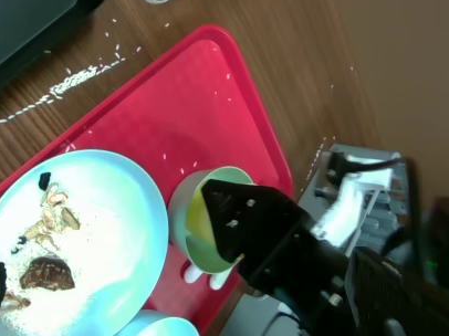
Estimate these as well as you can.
Q: Quick check: fingertips to the light blue plate seen at 100,177, along the approach axis, how far? Answer in inches.
A: 8.5
Q: Right or left: which way to slide the gripper toward the light blue plate seen at 100,177?
A: left
